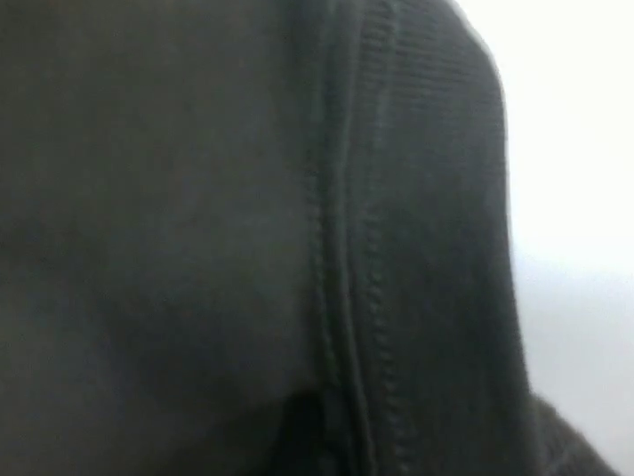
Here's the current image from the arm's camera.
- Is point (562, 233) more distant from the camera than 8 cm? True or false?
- True.
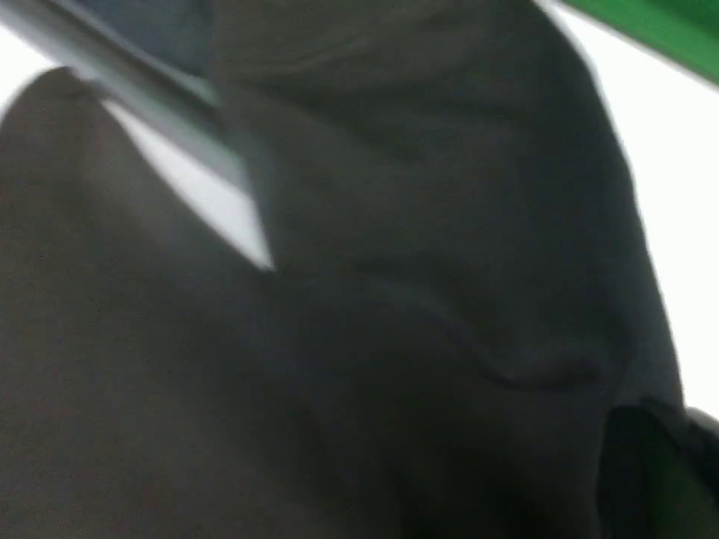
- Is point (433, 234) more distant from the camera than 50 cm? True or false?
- False.
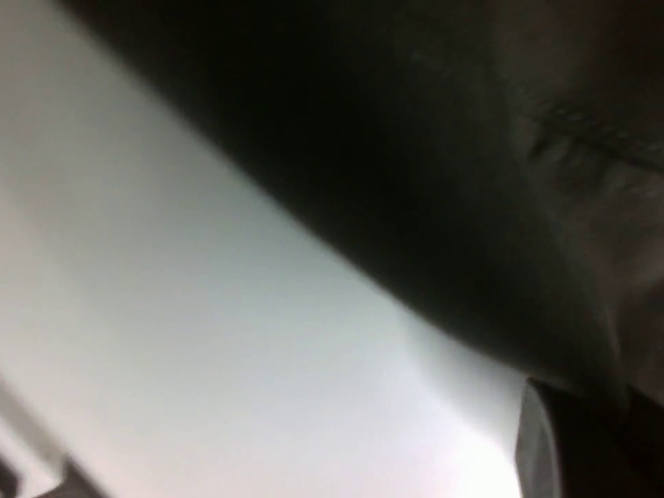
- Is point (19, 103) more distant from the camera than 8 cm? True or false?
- True.
